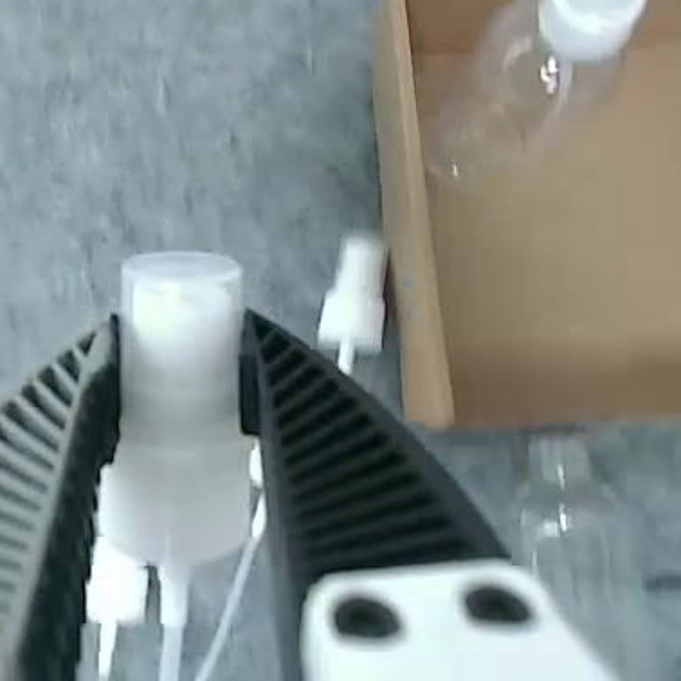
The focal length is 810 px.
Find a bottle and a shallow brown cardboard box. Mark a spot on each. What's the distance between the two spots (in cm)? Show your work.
Bottle: at (544, 60), depth ~ 28.3 cm
Shallow brown cardboard box: at (606, 280), depth ~ 35.5 cm
Gap across the image ~ 9.6 cm
Depth gap = 35.5 - 28.3 = 7.2 cm
Total distance = sqrt(gap across the image**2 + depth gap**2) = sqrt(9.6**2 + 7.2**2) = 12.0 cm
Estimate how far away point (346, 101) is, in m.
0.387
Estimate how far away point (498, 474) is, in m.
0.329
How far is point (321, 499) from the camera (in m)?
0.098
